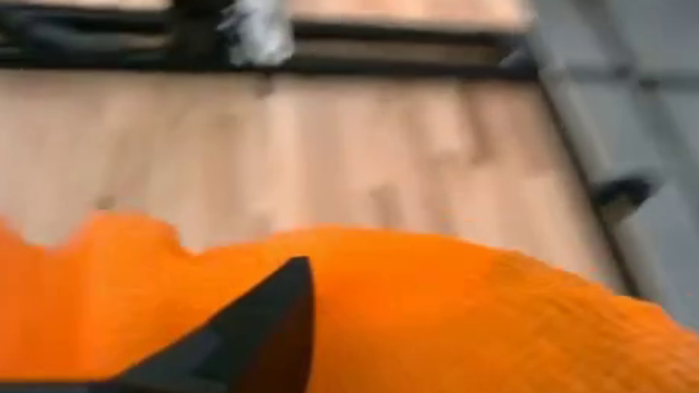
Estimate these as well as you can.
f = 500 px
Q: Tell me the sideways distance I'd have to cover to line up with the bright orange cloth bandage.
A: right: 21 millimeters
